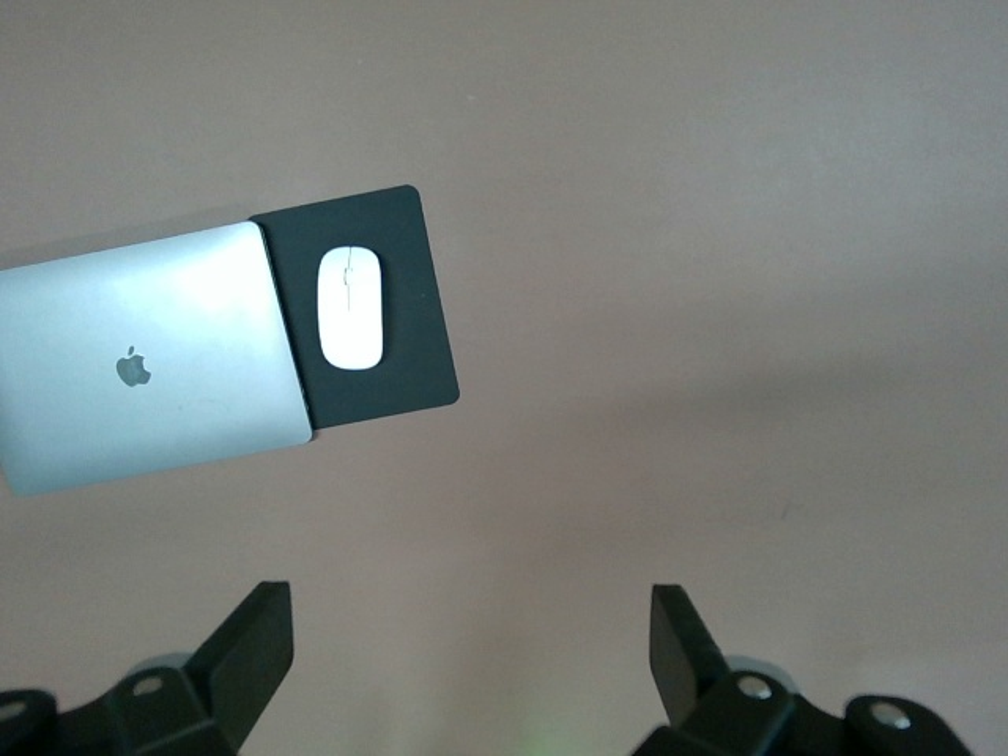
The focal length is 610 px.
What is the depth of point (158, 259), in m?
0.551
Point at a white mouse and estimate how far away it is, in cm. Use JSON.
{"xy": [352, 334], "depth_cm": 56.0}
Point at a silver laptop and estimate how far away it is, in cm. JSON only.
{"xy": [145, 353], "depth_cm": 56.6}
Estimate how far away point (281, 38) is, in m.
0.530
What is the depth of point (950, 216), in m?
0.573
